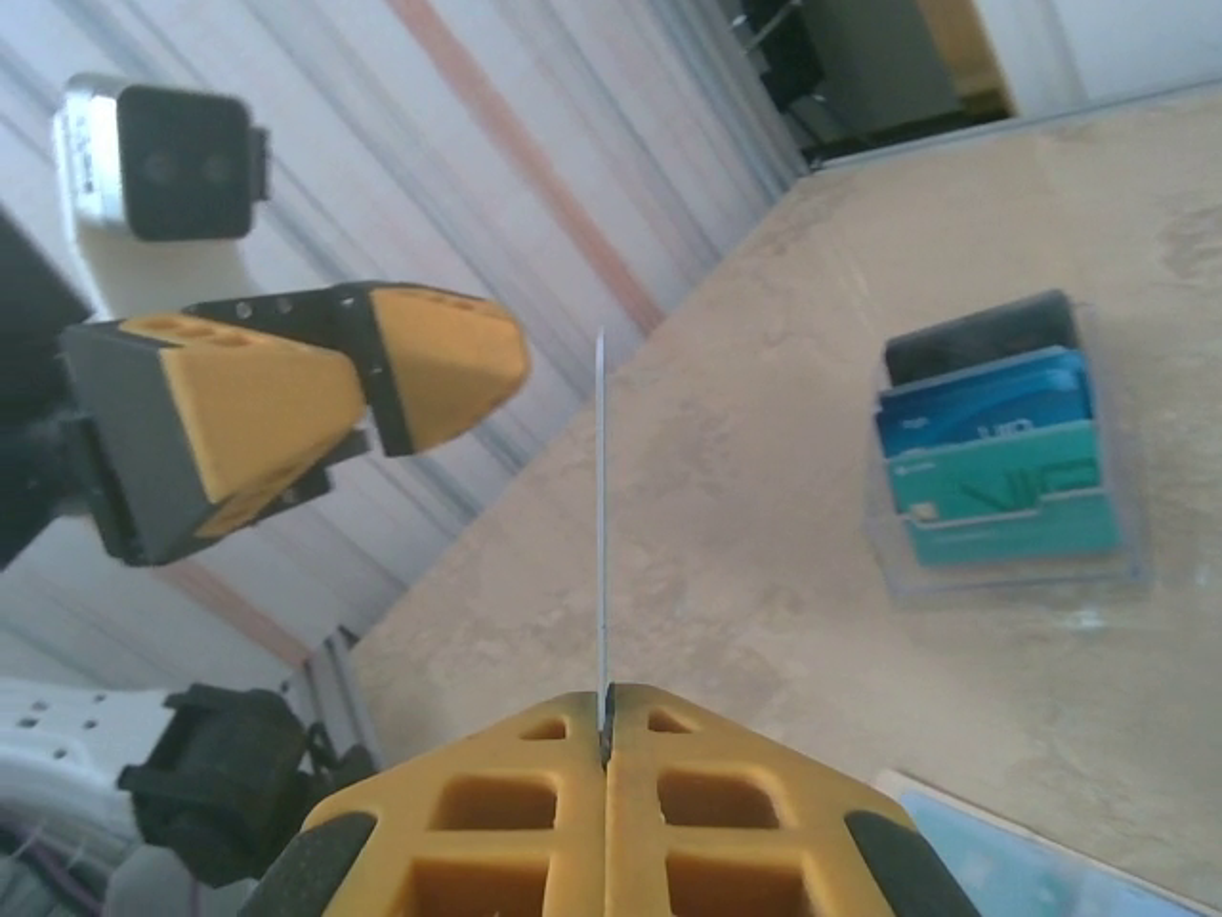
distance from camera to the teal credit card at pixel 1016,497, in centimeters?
approximately 32.9 centimeters
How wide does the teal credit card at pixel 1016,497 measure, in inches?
approximately 2.2 inches
